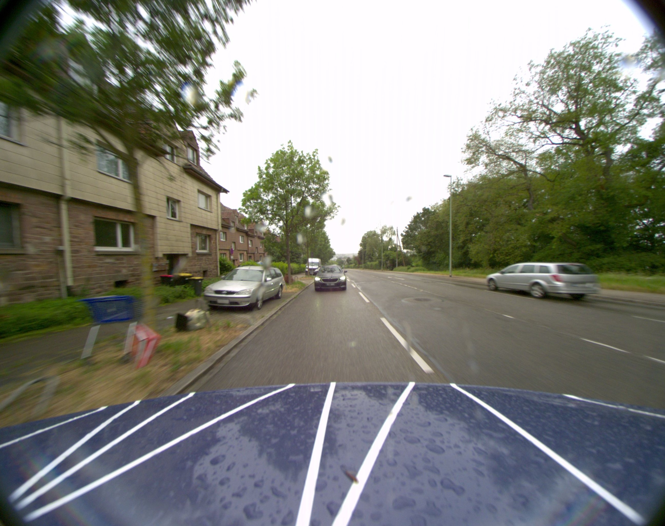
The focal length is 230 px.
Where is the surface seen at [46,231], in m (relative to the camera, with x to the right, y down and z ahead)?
(-8.23, -0.98, 6.68)

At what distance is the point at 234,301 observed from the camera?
716 cm

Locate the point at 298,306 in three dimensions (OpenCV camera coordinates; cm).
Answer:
(-143, 164, 943)

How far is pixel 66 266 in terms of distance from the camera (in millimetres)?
7054

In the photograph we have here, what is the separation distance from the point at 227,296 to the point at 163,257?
6588 mm

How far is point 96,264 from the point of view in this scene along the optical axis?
8.11m

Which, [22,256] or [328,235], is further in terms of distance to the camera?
[328,235]

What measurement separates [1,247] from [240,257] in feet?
93.1

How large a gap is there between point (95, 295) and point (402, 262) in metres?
57.5

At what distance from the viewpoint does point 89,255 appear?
788 cm

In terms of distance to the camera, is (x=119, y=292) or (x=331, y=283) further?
(x=331, y=283)

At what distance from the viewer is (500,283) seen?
11.6 meters

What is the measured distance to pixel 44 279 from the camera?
21.8 ft

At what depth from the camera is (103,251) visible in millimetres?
8605

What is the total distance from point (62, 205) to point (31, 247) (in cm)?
145

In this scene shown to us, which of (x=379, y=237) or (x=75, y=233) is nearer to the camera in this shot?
(x=75, y=233)

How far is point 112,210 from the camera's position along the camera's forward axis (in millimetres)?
8533

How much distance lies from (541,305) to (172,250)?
1621cm

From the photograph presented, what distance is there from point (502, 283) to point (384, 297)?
19.3 ft

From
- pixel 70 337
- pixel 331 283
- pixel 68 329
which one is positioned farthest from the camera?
pixel 331 283

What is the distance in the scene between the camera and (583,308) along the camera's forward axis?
8.30 meters

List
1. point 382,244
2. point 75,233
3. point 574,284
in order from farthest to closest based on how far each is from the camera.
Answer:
point 382,244 > point 574,284 > point 75,233

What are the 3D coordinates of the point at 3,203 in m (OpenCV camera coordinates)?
(-8.22, -1.55, 5.81)
